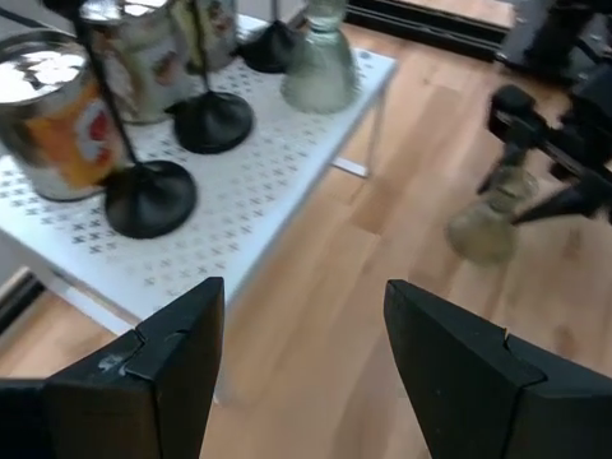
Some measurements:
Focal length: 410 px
Relative to the camera, the point at (293, 212) sits at a depth of 29.9 cm.
The point at (51, 293) is at a depth of 41.3 cm.
In camera coordinates, the point at (105, 134) has a depth of 27.4 cm.
The 3D distance between the point at (175, 58) and the point at (105, 134) comes to 8.5 cm.
The estimated depth of the point at (135, 158) from the camera is 25.7 cm.
